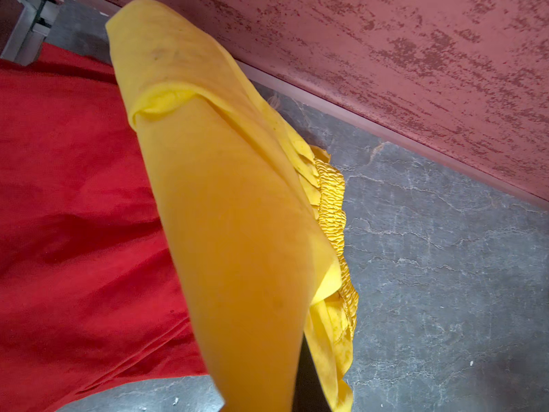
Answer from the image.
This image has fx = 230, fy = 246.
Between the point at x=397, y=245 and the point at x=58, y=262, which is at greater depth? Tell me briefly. That would be the point at x=397, y=245.
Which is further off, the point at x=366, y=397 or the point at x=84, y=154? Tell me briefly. The point at x=366, y=397 is further away.
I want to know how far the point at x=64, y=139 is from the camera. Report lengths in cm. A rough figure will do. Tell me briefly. It's about 20 centimeters away.
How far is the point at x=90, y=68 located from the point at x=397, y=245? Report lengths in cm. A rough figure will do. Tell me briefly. Approximately 42 centimeters.
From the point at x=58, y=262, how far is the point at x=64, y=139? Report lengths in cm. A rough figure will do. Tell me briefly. Around 10 centimeters.
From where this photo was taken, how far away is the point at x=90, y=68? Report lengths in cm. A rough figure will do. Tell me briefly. Its depth is about 22 centimeters.
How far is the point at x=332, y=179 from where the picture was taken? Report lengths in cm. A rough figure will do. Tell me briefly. 28 centimeters, roughly.
